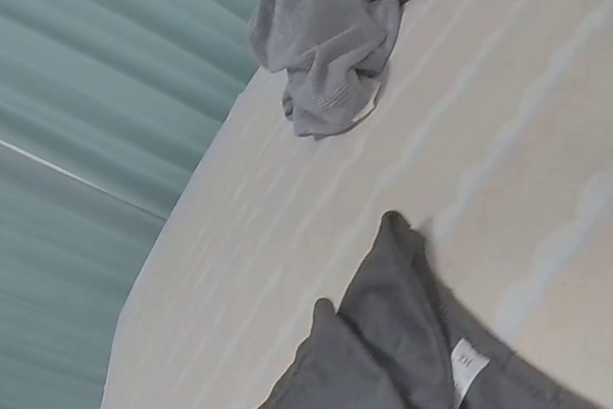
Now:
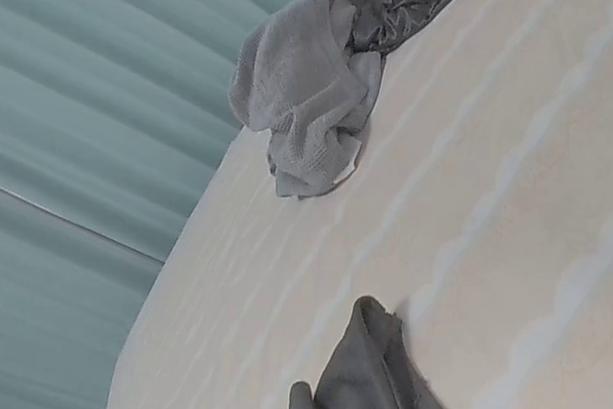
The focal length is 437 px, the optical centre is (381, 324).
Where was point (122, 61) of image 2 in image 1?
[128, 13]
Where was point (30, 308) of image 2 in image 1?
[33, 263]
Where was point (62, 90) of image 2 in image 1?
[67, 43]
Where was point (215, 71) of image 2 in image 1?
[224, 26]
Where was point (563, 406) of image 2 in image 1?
[585, 299]
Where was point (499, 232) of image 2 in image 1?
[522, 153]
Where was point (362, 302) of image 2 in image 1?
[389, 215]
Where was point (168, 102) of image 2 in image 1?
[175, 55]
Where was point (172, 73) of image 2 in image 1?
[179, 25]
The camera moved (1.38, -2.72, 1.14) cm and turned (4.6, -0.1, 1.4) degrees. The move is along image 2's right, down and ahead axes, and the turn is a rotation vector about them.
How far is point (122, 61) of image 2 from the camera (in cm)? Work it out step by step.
Match in image 1: (128, 13)
Lens distortion: too large to triangulate
Estimated depth ≈ 118.0 cm
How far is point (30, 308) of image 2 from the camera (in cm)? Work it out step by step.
Match in image 1: (33, 263)
Lens distortion: too large to triangulate
Estimated depth ≈ 153.1 cm
